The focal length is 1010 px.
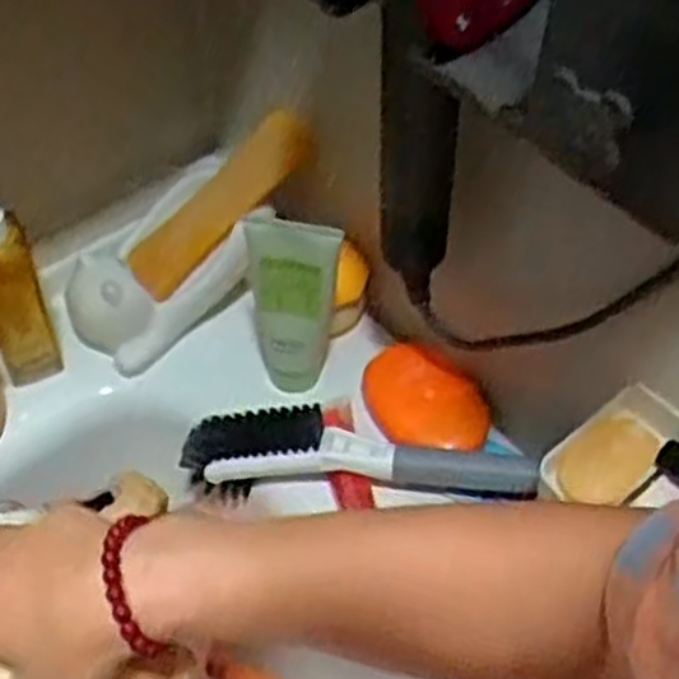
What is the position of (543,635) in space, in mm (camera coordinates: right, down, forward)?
(80, 117, 396)

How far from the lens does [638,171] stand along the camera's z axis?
353 millimetres

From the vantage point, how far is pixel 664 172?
0.352m

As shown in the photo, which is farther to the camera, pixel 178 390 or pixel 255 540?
pixel 178 390

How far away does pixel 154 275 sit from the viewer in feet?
2.336

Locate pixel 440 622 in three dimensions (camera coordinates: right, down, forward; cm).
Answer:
(4.0, 11.4, 40.2)

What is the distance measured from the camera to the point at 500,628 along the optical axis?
399 millimetres

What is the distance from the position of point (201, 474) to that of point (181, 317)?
107mm

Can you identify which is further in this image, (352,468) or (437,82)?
(352,468)

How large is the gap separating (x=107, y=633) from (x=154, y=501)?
7.55 inches

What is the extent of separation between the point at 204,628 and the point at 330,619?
51 millimetres

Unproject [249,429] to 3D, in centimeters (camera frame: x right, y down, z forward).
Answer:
(-5.6, 5.7, 62.3)

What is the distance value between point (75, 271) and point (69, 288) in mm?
13

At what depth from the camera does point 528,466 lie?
60.0 cm

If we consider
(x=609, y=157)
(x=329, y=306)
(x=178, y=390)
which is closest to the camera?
(x=609, y=157)

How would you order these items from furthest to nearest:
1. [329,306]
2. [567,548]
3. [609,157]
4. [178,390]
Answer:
1. [178,390]
2. [329,306]
3. [567,548]
4. [609,157]

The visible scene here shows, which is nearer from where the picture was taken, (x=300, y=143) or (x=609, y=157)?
(x=609, y=157)

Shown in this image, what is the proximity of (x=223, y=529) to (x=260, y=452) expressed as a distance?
19.5cm

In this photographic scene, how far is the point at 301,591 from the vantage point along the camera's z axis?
40.1 centimetres

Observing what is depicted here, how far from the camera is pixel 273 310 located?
61.8cm

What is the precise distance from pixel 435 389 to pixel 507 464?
6.7 centimetres

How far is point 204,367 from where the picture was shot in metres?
0.673

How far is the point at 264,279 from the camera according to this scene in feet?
1.969
